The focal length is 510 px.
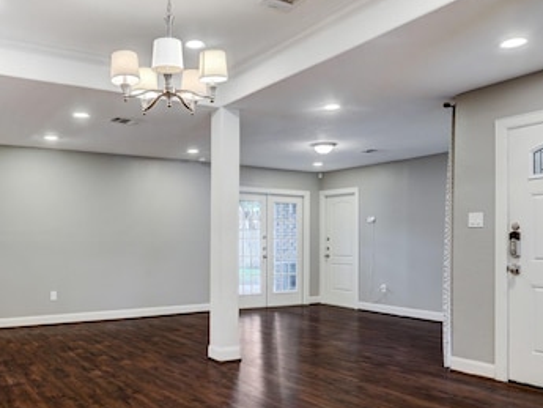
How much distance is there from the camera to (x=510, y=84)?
4.51 m

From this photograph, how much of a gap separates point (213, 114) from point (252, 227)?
3.97m

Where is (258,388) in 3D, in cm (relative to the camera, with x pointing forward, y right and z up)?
(396, -10, -147)

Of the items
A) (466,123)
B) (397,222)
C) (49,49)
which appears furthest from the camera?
(397,222)

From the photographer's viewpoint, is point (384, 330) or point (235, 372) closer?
point (235, 372)

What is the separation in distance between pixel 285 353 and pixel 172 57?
337 centimetres

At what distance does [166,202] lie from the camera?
7894 millimetres

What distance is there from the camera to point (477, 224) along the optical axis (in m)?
4.67

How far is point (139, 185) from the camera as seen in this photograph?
765cm

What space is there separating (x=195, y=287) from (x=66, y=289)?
2092mm

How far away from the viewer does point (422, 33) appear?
135 inches

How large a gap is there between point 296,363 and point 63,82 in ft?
10.8

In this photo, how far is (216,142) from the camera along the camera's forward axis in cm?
506

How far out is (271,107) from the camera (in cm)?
508

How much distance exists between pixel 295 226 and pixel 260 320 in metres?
2.49

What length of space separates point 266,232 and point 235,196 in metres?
4.12

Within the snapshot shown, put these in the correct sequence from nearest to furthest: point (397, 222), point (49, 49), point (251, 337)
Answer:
point (49, 49) → point (251, 337) → point (397, 222)

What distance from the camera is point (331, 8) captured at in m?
3.64

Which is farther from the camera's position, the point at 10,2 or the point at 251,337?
the point at 251,337

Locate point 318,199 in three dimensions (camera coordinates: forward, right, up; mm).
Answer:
(9774, 841, 65)

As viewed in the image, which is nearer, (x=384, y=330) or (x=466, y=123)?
(x=466, y=123)

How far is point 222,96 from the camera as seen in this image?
4.95m

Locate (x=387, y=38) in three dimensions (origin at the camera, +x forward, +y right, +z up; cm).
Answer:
(350, 72, 104)
